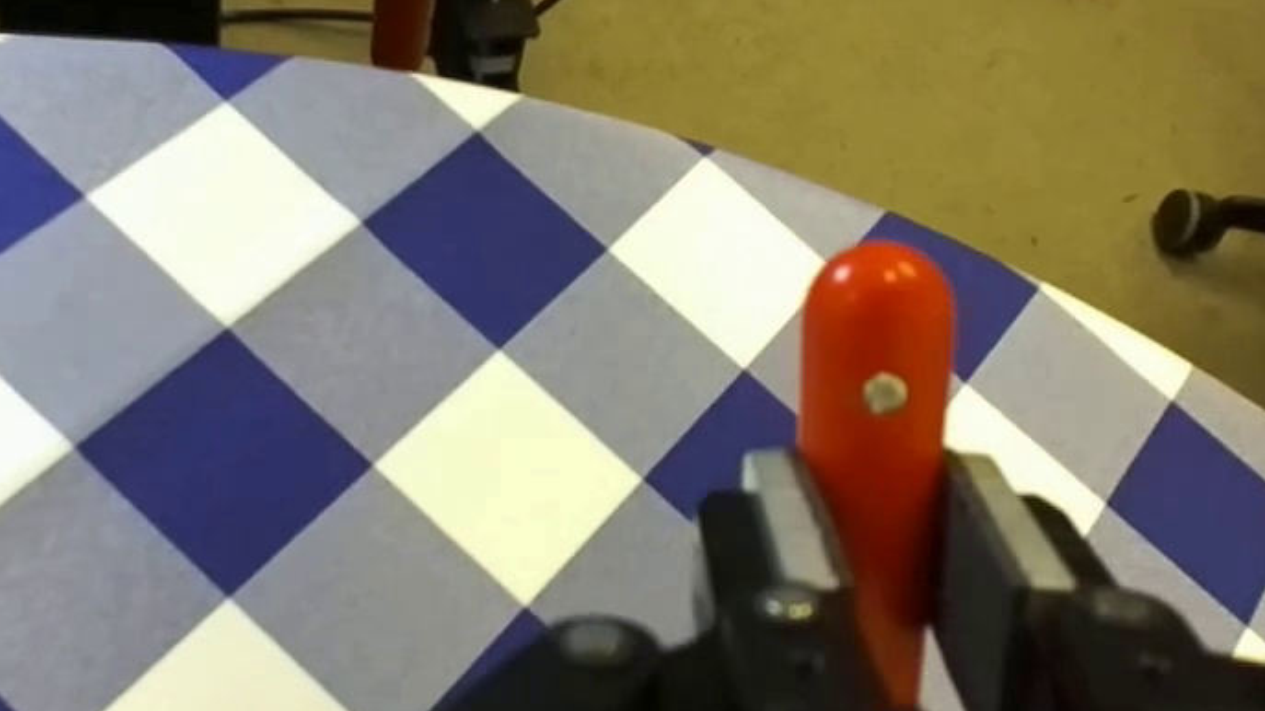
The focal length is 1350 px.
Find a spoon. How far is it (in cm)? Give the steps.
Pixel: (877, 349)
Edges: (811, 470), (940, 476)
Span in pixels = √((940 - 811)² + (476 - 470)²) = 129 px
Actual span ≈ 1.6 cm
Distance = focal length · actual span / span in pixels = 1350 · 1.6 / 129 = 16.7 cm
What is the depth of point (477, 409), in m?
0.299
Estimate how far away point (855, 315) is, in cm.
16.1
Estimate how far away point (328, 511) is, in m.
0.280
